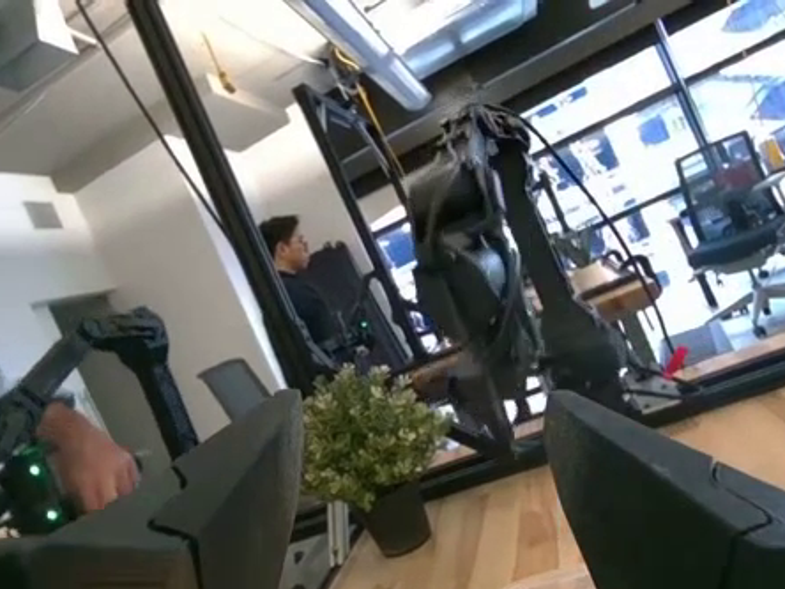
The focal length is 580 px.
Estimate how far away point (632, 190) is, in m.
4.159
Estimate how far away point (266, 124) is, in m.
4.259
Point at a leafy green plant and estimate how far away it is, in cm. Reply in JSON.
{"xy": [373, 430], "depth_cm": 62.7}
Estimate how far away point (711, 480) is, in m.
0.071
